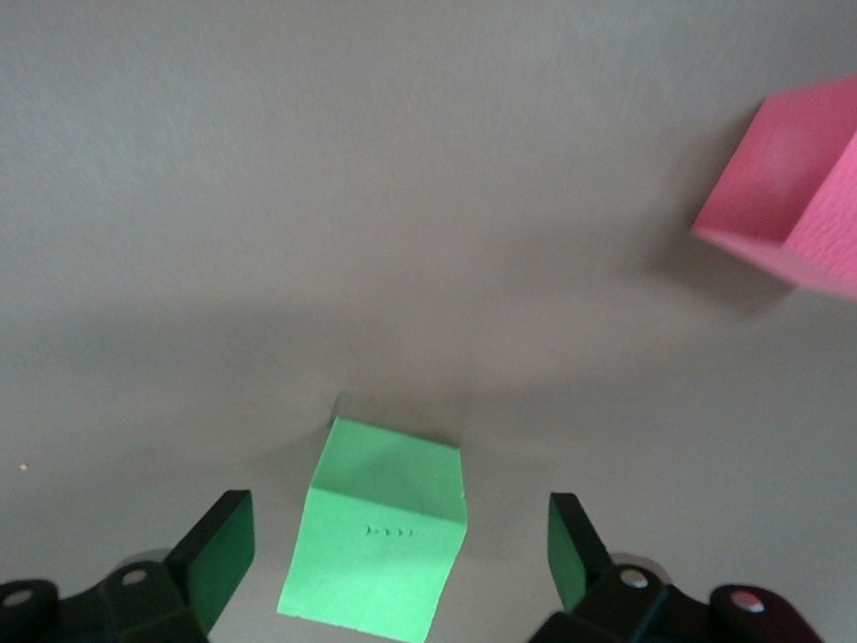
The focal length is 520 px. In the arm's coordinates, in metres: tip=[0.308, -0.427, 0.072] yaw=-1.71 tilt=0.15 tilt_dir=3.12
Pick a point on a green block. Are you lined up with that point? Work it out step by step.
Green block: pixel (379, 543)
Spot straight below the gripper: (407, 417)
Error right in the image ~ -0.009 m
Error up in the image ~ -0.027 m
Image right, in the arm's axes = (cos(yaw), sin(yaw)) = (cos(-1.71), sin(-1.71)) = (-0.139, -0.990)
Image up, in the arm's axes = (-sin(yaw), cos(yaw)) = (0.990, -0.139)
Move = error right * image right + error up * image up = -0.009 * (-0.139, -0.990) + (-0.027) * (0.990, -0.139) = (-0.025, 0.013) m
Goal = tip + move = (0.308, -0.427) + (-0.025, 0.013) = (0.283, -0.414) m
Length of the move = sqrt((-0.025)**2 + 0.013**2) = 0.028 m
Lined up (within 0.02 m)? 0.028 >= 0.02, so no
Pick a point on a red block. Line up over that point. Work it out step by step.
Red block: pixel (789, 186)
Spot straight below the gripper: (407, 417)
Error right in the image ~ 0.134 m
Error up in the image ~ 0.102 m
Image right, in the arm's axes = (cos(yaw), sin(yaw)) = (cos(-1.71), sin(-1.71)) = (-0.139, -0.990)
Image up, in the arm's axes = (-sin(yaw), cos(yaw)) = (0.990, -0.139)
Move = error right * image right + error up * image up = 0.134 * (-0.139, -0.990) + 0.102 * (0.990, -0.139) = (0.082, -0.147) m
Goal = tip + move = (0.308, -0.427) + (0.082, -0.147) = (0.390, -0.574) m
Length of the move = sqrt(0.082**2 + (-0.147)**2) = 0.168 m
Lined up before the move (within 0.02 m)? 0.168 >= 0.02, so no
